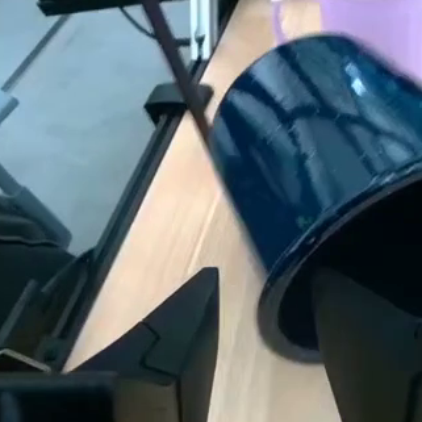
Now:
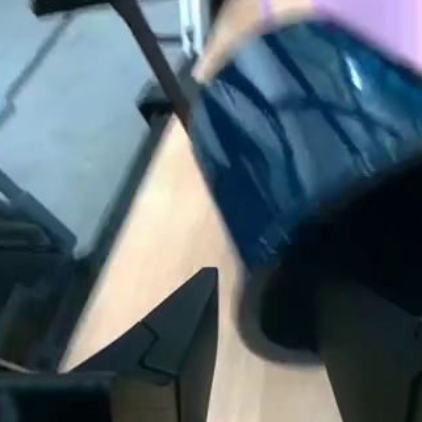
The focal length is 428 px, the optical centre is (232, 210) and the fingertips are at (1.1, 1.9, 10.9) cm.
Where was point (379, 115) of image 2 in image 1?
[391, 128]
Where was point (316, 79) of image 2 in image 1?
[329, 91]
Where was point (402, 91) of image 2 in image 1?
[413, 108]
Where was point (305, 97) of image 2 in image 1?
[319, 107]
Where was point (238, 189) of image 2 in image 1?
[254, 193]
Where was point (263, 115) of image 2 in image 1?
[277, 121]
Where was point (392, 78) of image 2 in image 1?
[404, 96]
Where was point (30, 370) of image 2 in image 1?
[39, 362]
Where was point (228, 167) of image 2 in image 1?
[243, 171]
